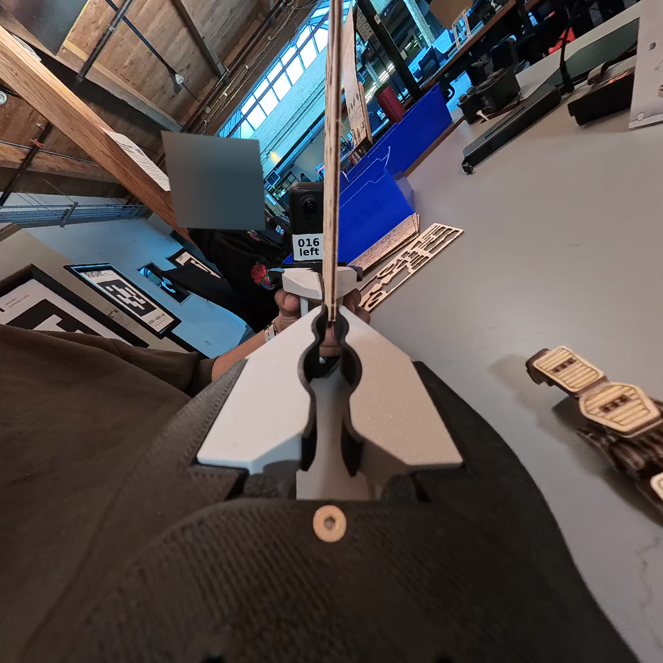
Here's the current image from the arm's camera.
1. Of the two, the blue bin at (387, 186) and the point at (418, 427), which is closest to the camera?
The point at (418, 427)
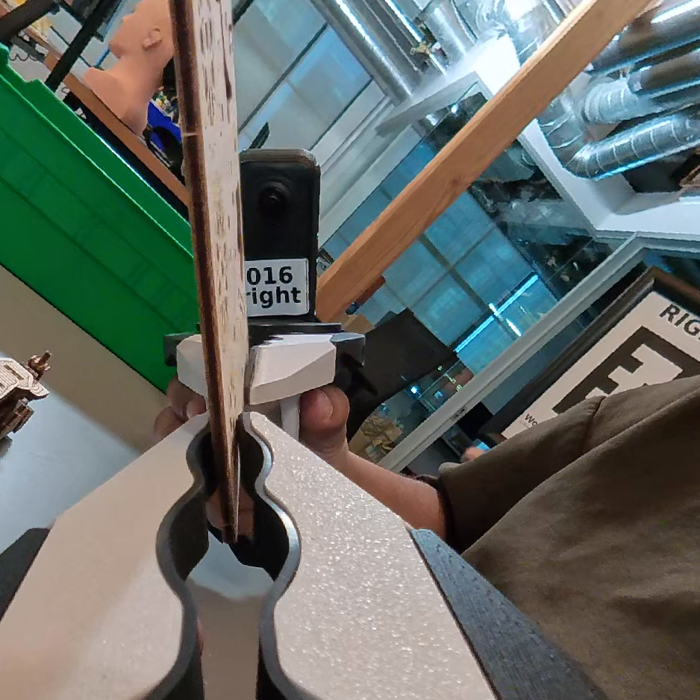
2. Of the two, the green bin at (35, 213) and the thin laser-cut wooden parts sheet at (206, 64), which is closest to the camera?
The thin laser-cut wooden parts sheet
